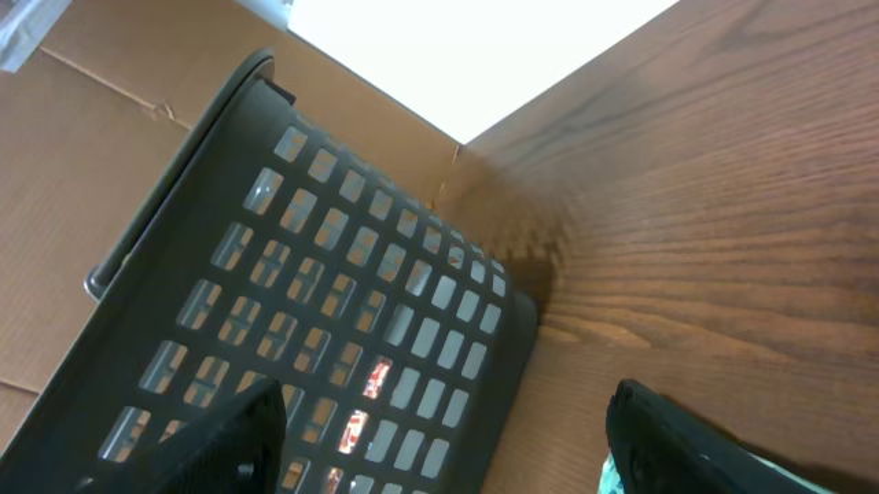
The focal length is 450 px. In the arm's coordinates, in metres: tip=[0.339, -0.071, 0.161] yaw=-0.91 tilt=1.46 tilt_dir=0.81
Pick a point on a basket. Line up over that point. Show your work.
Basket: pixel (284, 273)
Where the gripper would land: below the image
Offset right in the image ≈ -0.123 m
Offset up in the image ≈ 0.142 m
Image right, in the arm's axes = (cos(yaw), sin(yaw)) = (cos(-0.91), sin(-0.91)) = (0.614, -0.790)
Image up, in the arm's axes = (-sin(yaw), cos(yaw)) = (0.790, 0.614)
Move = offset right × image right + offset up × image up = -0.123 × (0.614, -0.790) + 0.142 × (0.790, 0.614) = (0.037, 0.184) m
New position = tip + move = (0.339, -0.071) + (0.037, 0.184) = (0.376, 0.113) m
Length of the move = √(0.037² + 0.184²) = 0.188 m
Lined up before moving (within 0.02 m)? 0.188 ≥ 0.02, so no
